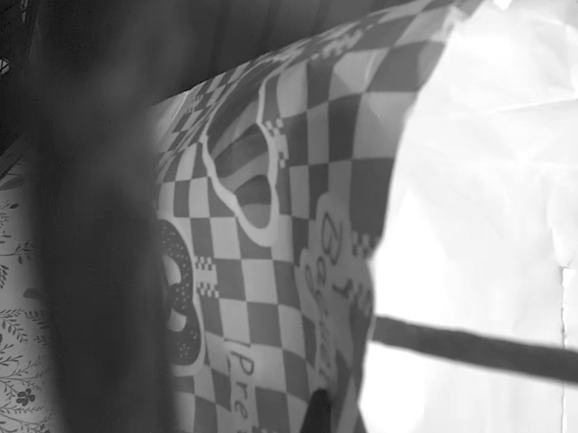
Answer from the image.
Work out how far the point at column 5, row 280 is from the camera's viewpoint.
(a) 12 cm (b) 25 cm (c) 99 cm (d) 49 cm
(d)
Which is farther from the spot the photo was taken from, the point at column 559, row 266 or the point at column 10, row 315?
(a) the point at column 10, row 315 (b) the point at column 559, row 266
(a)
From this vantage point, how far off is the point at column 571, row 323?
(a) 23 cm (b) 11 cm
(a)
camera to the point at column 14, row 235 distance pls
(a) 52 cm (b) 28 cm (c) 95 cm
(a)
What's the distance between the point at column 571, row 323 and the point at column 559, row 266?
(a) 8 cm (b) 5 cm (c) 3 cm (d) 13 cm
(c)
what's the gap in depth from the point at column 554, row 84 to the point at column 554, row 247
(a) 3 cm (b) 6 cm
(b)
